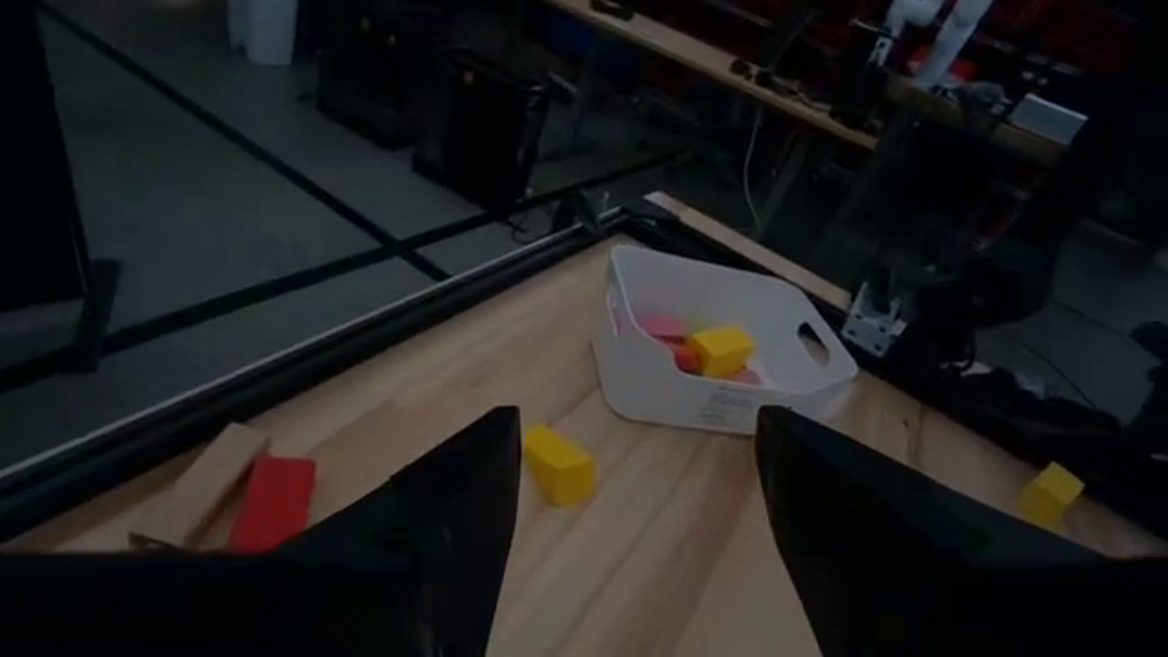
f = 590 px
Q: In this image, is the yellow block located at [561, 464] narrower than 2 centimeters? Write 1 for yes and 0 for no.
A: 0
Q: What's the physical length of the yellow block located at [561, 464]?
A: Roughly 5.8 centimeters.
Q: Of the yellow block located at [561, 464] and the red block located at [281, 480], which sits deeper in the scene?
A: The yellow block is further.
